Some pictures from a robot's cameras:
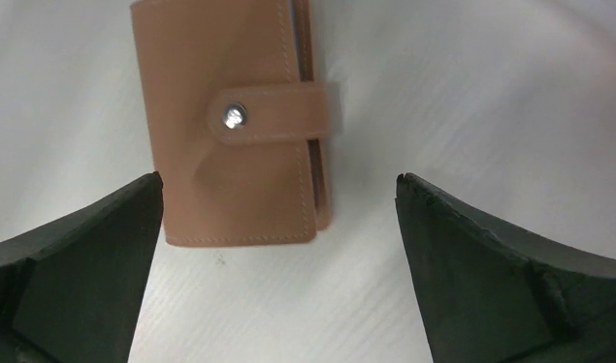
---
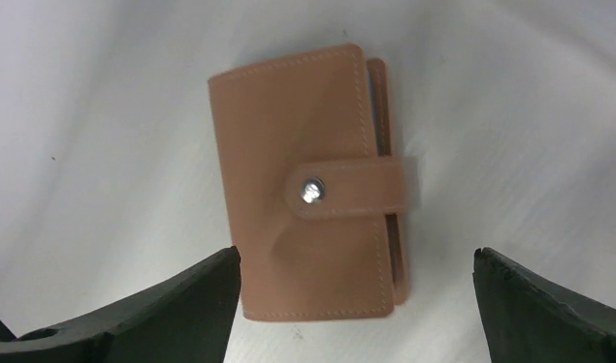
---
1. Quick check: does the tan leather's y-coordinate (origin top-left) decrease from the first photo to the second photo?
No.
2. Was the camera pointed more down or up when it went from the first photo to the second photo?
Up.
